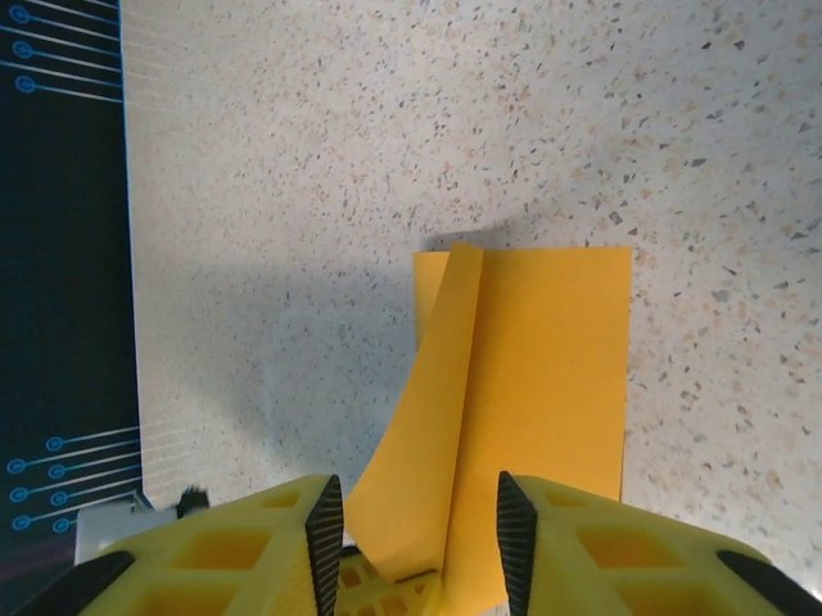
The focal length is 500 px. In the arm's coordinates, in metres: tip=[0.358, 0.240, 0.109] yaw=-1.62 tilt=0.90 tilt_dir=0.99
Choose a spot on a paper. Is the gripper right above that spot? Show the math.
Paper: at (551, 372)
Where the gripper would land: (649, 407)
Offset right in the image ≈ -0.035 m
Offset up in the image ≈ 0.007 m
Image right, in the arm's axes = (cos(yaw), sin(yaw)) = (cos(-1.62), sin(-1.62)) = (-0.049, -0.999)
Image up, in the arm's axes = (-sin(yaw), cos(yaw)) = (0.999, -0.049)
Move = offset right × image right + offset up × image up = -0.035 × (-0.049, -0.999) + 0.007 × (0.999, -0.049) = (0.009, 0.035) m
New position = tip + move = (0.358, 0.240) + (0.009, 0.035) = (0.367, 0.275) m
Length of the move = √(0.009² + 0.035²) = 0.036 m
Lined up (within 0.02 m)? 0.036 ≥ 0.02, so no
